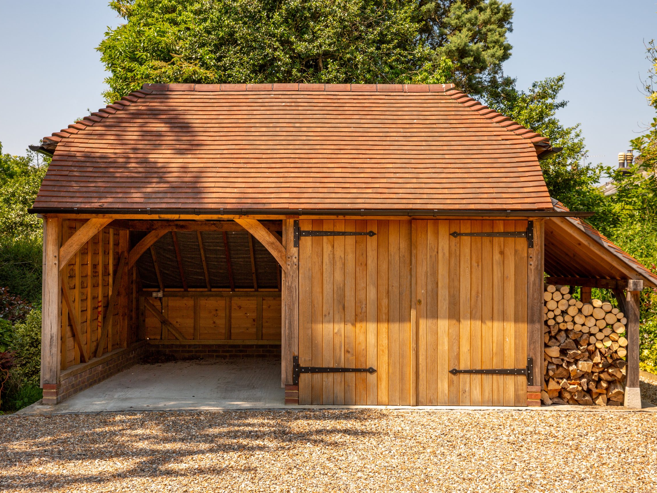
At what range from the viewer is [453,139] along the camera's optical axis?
7459mm

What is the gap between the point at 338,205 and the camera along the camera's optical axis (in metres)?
6.40

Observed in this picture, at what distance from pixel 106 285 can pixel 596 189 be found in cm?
1259

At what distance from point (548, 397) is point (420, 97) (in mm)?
4881

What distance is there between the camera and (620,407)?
6610 mm

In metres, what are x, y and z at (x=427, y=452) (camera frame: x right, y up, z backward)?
(0.93, -1.95, -4.90)

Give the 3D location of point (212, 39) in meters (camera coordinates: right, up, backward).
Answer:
(-3.56, 6.33, -15.77)

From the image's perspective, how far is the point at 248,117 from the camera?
25.9ft

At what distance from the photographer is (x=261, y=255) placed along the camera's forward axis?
9.72 metres

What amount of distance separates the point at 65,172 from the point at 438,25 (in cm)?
1974

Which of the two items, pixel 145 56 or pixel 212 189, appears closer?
pixel 212 189

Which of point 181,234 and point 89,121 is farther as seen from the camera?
point 181,234

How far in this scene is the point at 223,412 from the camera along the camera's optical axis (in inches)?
246

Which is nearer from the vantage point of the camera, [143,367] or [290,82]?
[143,367]

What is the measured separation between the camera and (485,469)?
453cm

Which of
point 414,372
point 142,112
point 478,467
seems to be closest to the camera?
point 478,467

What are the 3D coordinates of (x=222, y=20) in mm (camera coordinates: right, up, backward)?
(-3206, 6855, -15639)

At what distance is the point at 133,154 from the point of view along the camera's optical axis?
7157 millimetres

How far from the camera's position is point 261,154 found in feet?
23.7

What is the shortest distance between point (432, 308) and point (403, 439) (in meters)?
1.83

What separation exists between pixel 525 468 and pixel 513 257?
109 inches

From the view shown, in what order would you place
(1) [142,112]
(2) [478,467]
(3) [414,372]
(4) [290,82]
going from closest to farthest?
(2) [478,467] < (3) [414,372] < (1) [142,112] < (4) [290,82]

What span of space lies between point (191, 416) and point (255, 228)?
238 centimetres
